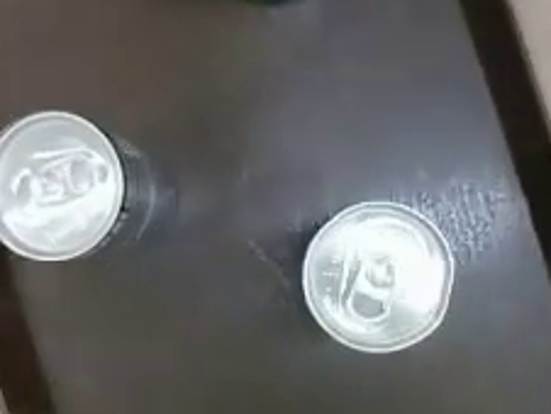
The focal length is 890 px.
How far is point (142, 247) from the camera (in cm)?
41.0
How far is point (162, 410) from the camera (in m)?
0.411
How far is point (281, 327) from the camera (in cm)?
41.6
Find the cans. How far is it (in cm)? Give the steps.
Pixel: (374, 276)
Opposite edges: (303, 278), (454, 278)
Span in pixels = 454 − 303 = 151 px
Physical span ≈ 5.2 cm
Distance = focal length × physical span / span in pixels = 890 × 5.2 / 151 = 30.6 cm
